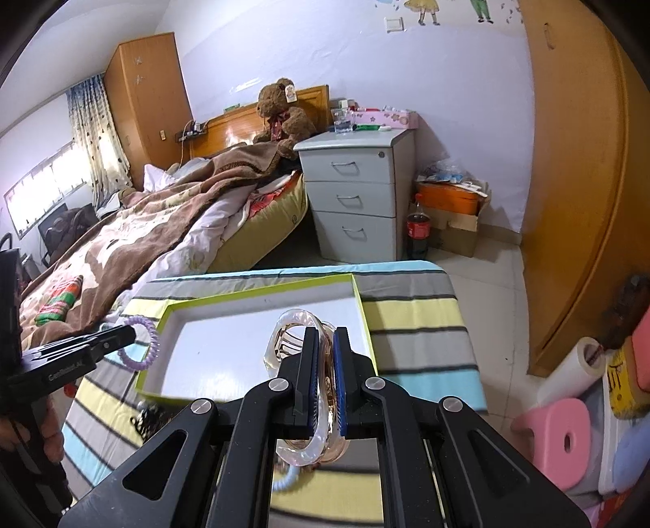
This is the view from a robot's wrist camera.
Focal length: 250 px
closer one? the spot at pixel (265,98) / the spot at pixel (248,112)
spot at pixel (265,98)
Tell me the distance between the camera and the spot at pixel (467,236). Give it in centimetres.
101
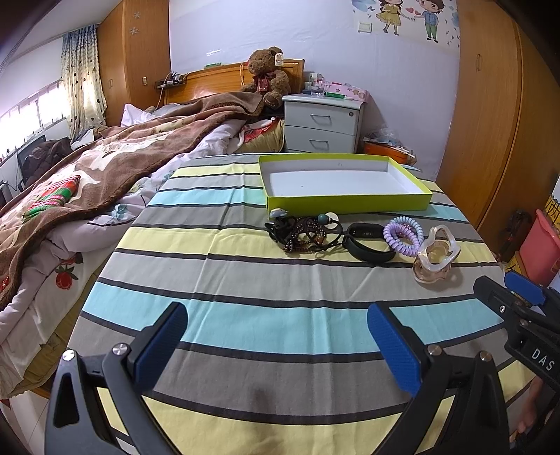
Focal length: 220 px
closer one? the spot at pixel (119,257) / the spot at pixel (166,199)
spot at pixel (119,257)
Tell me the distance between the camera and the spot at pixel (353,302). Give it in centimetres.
19
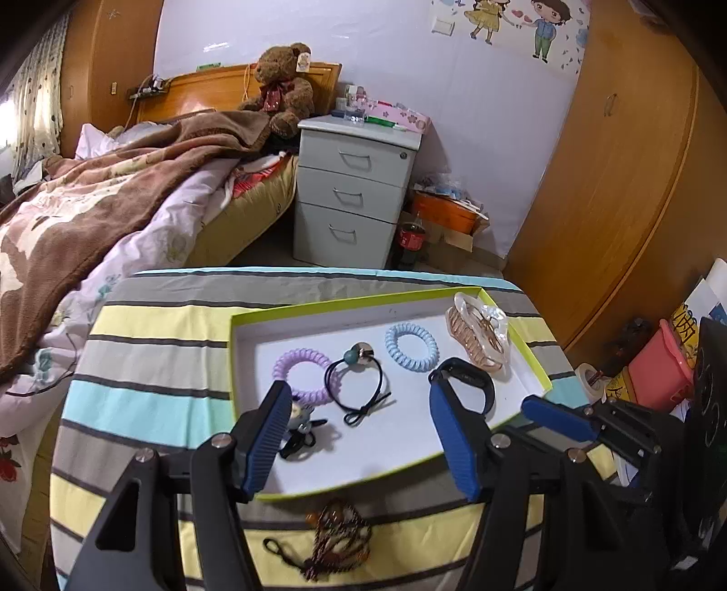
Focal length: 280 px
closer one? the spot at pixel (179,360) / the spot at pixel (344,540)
spot at pixel (344,540)
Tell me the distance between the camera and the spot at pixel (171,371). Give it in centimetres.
20
